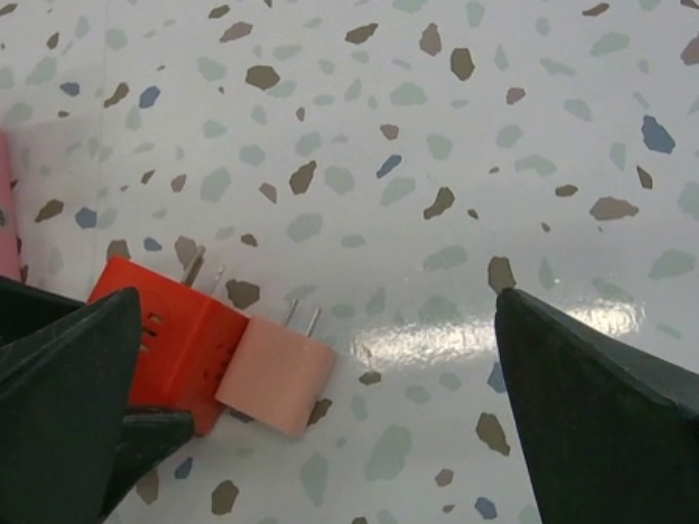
Would advancing the gripper 20 mm along its pointing direction leave the fingertips short of the point level with the plug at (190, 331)?

Yes.

Left or right: which lateral move takes the gripper away from the plug?

Right.

